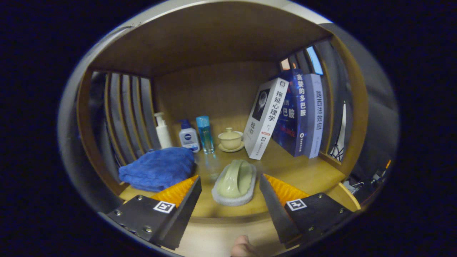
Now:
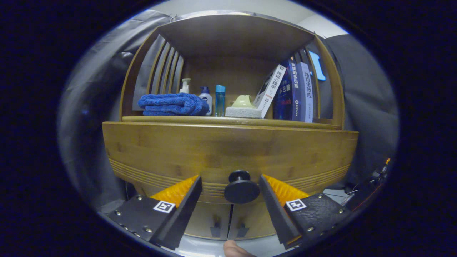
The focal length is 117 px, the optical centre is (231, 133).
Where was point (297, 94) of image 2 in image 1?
[303, 124]
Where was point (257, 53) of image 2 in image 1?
[242, 54]
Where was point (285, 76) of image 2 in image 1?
[287, 96]
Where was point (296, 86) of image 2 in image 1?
[303, 113]
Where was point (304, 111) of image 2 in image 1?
[309, 146]
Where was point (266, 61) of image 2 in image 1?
[257, 63]
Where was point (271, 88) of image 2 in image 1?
[268, 121]
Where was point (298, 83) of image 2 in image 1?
[305, 108]
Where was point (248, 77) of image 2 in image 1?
[236, 90]
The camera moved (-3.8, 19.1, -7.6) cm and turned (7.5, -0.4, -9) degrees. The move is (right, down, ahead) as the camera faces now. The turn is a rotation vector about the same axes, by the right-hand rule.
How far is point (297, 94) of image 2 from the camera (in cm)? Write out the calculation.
In image 1: (303, 124)
Lens distortion: too large to triangulate
Depth: about 33.2 cm
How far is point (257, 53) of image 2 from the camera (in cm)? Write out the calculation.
In image 1: (242, 54)
Lens distortion: too large to triangulate
Depth: about 42.7 cm
